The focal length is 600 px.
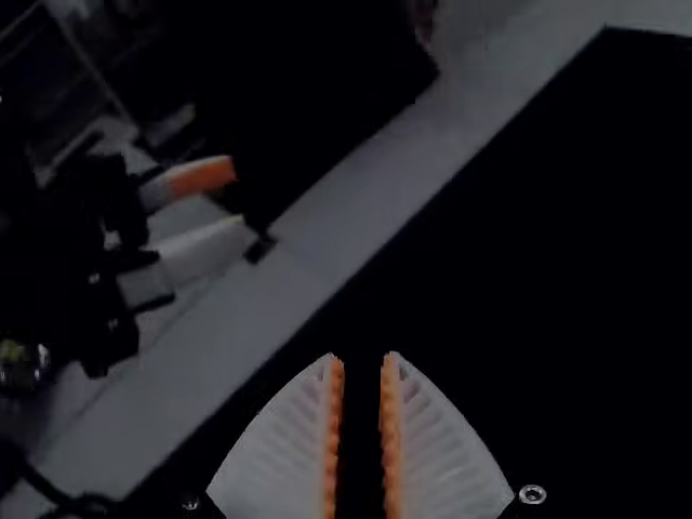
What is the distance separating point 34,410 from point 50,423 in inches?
3.40

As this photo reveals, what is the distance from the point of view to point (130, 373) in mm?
718

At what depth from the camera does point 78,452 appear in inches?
25.58

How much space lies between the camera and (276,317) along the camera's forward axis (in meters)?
0.648

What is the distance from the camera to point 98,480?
0.590 meters

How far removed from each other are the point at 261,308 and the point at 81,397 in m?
0.314

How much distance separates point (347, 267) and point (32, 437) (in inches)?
21.38

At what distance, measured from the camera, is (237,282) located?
74.7 centimetres

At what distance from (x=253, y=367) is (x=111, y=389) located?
0.815 ft

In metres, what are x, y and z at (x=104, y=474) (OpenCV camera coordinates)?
(-0.288, 0.233, 0.595)

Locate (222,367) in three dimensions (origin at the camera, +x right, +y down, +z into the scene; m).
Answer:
(-0.143, 0.103, 0.631)

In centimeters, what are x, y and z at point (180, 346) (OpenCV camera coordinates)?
(-21.5, 9.2, 70.5)

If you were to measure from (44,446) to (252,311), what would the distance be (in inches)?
14.98

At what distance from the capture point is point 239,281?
2.446 feet

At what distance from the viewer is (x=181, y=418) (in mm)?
598

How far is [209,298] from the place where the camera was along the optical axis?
755mm

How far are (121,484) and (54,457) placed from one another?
185 millimetres

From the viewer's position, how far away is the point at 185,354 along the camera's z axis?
0.685 metres
